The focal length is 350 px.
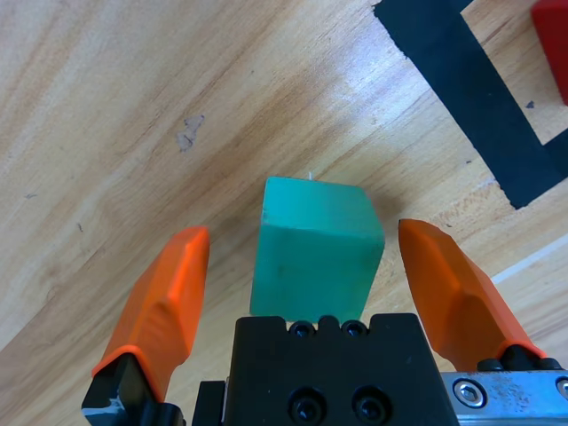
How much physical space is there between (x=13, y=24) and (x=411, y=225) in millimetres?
158

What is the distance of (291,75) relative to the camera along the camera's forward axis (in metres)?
0.125

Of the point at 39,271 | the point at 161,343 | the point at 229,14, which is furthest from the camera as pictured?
the point at 39,271

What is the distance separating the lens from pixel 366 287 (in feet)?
0.392

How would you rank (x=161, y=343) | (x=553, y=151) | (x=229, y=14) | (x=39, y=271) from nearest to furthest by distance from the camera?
1. (x=161, y=343)
2. (x=229, y=14)
3. (x=553, y=151)
4. (x=39, y=271)

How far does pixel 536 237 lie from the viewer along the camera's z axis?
6.14 inches

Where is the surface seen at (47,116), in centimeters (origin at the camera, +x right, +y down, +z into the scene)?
(-9.1, -3.8, 13.4)

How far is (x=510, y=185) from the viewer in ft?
0.472

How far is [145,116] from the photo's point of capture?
0.133 m

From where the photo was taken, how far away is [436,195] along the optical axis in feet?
0.482

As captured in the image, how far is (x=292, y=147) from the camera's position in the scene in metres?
0.138

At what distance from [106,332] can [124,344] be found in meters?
0.129

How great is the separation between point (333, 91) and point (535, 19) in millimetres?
69

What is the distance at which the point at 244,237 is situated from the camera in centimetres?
15.9

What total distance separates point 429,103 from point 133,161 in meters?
0.118

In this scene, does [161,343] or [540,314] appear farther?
[540,314]

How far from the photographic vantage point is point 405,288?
0.172 meters

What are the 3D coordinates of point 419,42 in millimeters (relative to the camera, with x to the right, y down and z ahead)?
(47, -60, 119)

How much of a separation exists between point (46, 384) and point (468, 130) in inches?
10.65

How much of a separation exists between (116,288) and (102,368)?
107mm

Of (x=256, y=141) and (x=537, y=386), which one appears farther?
(x=256, y=141)

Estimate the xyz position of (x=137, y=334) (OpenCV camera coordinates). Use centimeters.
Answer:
(-3.6, 2.9, 8.5)

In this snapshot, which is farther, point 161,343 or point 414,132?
point 414,132
